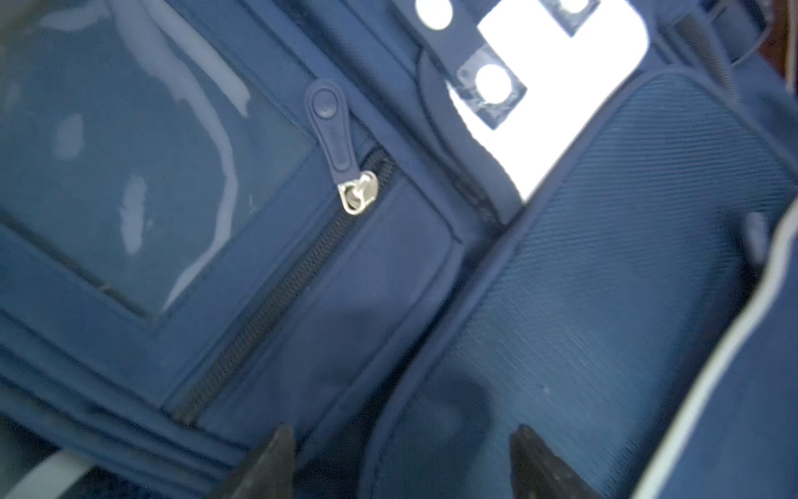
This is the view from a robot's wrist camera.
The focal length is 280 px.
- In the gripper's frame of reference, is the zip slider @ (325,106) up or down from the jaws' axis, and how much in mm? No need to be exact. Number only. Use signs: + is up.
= +88
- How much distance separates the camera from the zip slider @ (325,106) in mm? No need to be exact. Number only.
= 103
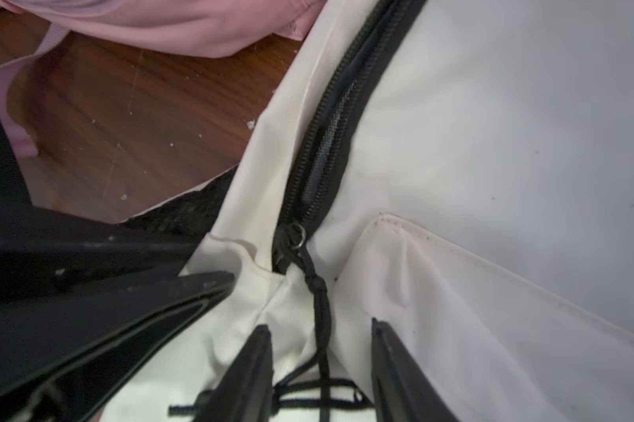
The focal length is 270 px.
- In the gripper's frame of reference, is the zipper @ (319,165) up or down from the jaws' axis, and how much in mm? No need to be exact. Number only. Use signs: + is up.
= +37
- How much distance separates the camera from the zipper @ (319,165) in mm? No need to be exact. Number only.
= 132
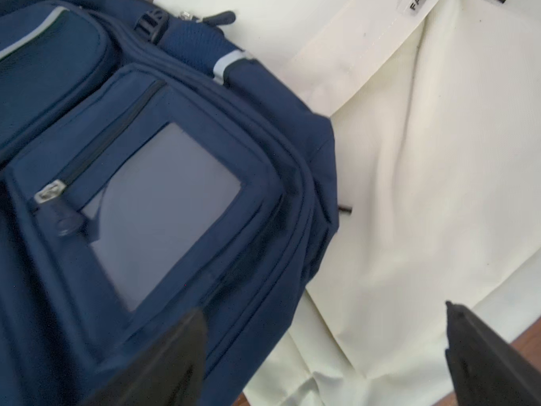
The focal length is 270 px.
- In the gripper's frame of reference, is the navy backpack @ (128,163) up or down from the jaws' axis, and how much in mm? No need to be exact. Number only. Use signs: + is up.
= +9
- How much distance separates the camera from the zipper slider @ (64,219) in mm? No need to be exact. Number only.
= 174
